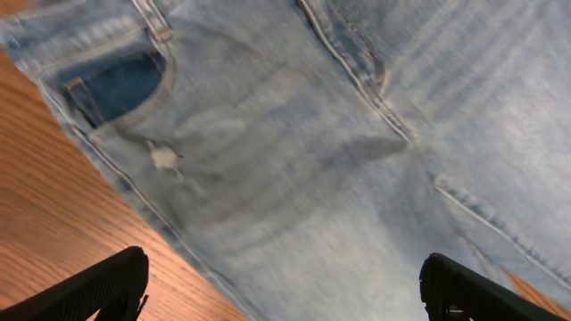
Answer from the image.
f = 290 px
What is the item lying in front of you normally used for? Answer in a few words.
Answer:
Wearing on the legs
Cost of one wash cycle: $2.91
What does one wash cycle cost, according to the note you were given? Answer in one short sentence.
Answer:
One wash cycle costs $2.91.
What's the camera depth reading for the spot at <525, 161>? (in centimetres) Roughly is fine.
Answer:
around 27 centimetres
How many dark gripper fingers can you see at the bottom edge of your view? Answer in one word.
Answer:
Two
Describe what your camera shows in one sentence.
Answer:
A pair of faded blue jeans is spread out on a brown wood-grain surface, with two black gripper fingers in the lower corners.
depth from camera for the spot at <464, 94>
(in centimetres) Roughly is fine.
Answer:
around 26 centimetres
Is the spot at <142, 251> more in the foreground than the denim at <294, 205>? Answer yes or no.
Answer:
yes
